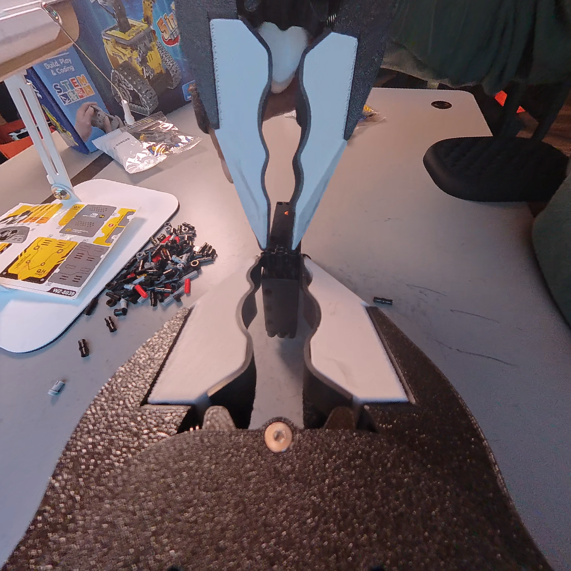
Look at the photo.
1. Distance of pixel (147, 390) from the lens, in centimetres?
6.5
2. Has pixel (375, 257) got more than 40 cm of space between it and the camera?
No
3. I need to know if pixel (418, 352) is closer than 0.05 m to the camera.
No
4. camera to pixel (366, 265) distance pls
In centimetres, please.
24.5
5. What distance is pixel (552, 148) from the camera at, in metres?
0.324
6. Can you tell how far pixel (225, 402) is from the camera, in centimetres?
6.7
